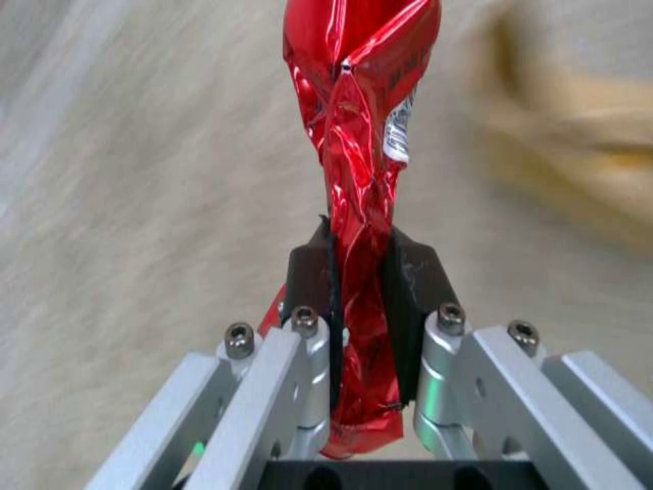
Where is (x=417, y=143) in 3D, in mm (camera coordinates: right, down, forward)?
(77, -64, 280)

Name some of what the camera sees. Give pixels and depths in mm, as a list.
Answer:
- can (361,157): 105 mm

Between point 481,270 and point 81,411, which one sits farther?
point 81,411

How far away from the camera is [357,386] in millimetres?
114

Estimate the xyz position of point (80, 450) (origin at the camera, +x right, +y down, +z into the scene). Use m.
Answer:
(-0.214, 0.134, 0.286)

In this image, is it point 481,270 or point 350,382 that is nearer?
point 350,382

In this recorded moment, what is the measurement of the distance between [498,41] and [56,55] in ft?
1.73

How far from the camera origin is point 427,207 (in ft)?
0.86

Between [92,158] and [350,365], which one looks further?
[92,158]

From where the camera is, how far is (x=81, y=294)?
1.081 feet

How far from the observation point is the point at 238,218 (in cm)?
30.5

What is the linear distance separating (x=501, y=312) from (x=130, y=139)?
386 millimetres

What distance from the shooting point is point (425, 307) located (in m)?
0.09

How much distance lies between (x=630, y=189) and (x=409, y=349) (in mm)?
213

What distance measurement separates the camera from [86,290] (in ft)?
1.08

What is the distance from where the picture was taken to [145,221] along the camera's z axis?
332mm

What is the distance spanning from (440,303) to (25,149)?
1.706 feet

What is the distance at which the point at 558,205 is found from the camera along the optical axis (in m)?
0.24
